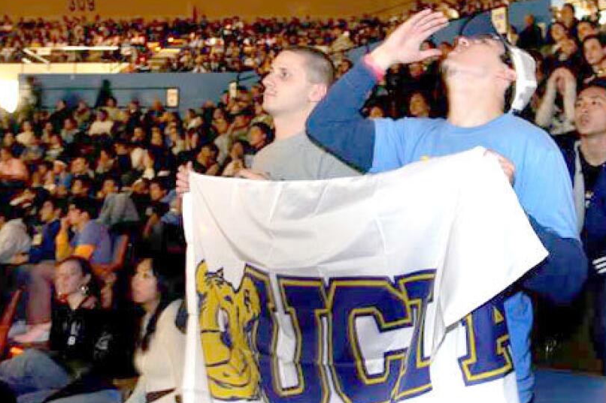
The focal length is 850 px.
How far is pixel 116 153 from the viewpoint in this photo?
12387 millimetres

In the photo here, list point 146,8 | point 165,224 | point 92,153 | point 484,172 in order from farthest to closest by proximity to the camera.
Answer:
1. point 146,8
2. point 92,153
3. point 165,224
4. point 484,172

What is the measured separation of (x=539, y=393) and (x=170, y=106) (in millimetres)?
14684

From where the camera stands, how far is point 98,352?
4180 millimetres

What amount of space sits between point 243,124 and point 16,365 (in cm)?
706

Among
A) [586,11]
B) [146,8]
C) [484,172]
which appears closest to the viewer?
[484,172]

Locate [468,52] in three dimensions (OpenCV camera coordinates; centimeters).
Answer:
(45, -41, 234)

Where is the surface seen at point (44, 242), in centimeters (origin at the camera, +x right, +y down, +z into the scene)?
(-265, 42, 871)

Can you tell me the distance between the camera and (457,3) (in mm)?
17541

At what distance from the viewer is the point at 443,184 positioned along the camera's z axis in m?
1.96

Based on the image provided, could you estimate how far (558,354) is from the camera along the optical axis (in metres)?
3.72

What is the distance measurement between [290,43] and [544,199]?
56.5 feet

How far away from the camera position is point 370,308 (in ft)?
6.50

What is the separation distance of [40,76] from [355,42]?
255 inches

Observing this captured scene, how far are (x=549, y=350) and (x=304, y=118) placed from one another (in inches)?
58.5

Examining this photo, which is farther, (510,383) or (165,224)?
(165,224)

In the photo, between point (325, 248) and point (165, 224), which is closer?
point (325, 248)

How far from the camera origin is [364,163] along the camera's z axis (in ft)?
7.95

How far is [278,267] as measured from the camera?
2.15 m

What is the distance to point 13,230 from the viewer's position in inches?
352

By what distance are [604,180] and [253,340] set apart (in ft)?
6.29

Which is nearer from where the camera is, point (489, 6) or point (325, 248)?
point (325, 248)

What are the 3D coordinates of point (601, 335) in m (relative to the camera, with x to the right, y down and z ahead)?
(1.16, 0.52, 3.31)
